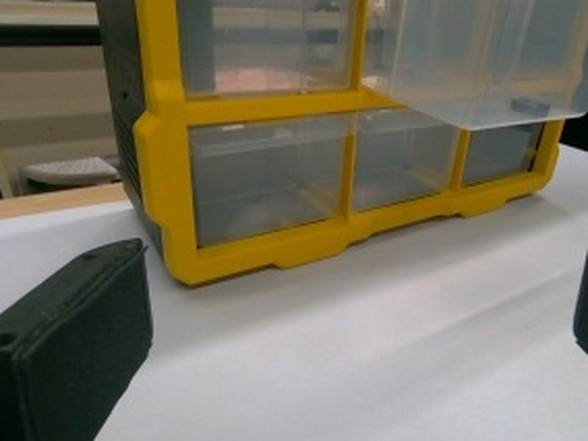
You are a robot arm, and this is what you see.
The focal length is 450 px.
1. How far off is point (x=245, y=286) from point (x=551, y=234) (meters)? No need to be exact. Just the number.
0.27
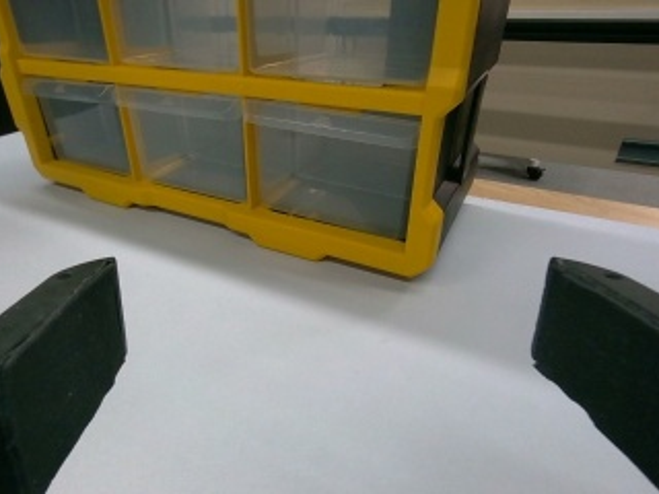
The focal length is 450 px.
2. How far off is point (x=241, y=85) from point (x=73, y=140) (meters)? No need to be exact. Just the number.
0.21
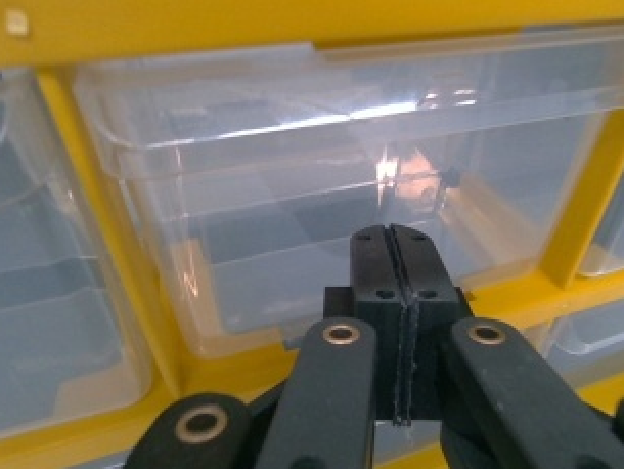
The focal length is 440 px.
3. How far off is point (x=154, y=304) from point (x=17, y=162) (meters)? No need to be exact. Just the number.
0.04
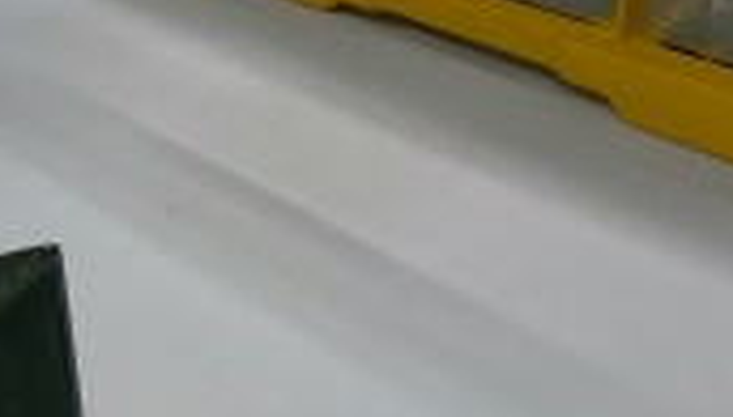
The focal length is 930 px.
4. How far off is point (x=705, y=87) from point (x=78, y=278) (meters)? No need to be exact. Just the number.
0.20
